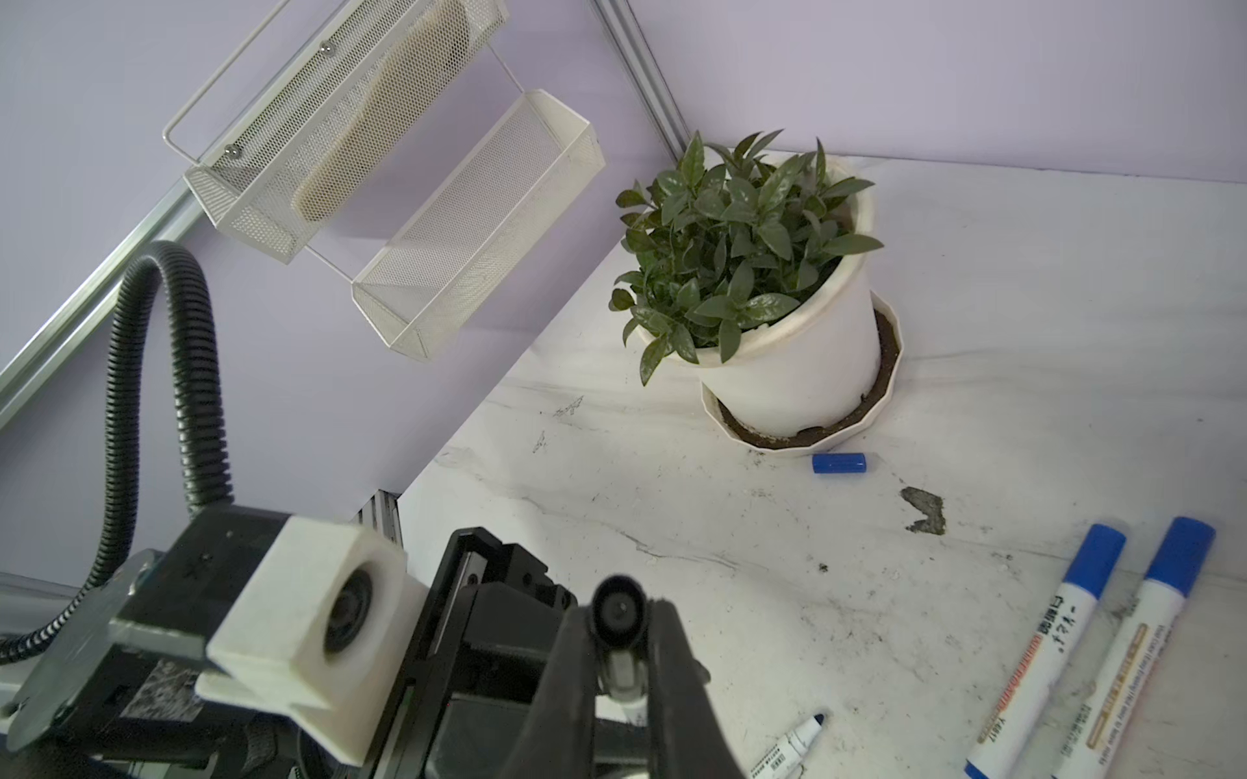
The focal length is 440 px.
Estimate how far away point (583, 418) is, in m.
0.521
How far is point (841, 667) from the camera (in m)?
0.266
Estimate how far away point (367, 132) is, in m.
0.409
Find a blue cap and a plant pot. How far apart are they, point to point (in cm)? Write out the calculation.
Blue cap: pixel (1097, 556), depth ≈ 22.1 cm
Plant pot: pixel (799, 374), depth ≈ 28.4 cm
Difference across the image ≈ 15.3 cm
Depth difference = 28.4 − 22.1 = 6.3 cm
Total distance = √(difference across the image² + depth difference²) = √(15.3² + 6.3²) = 16.5 cm
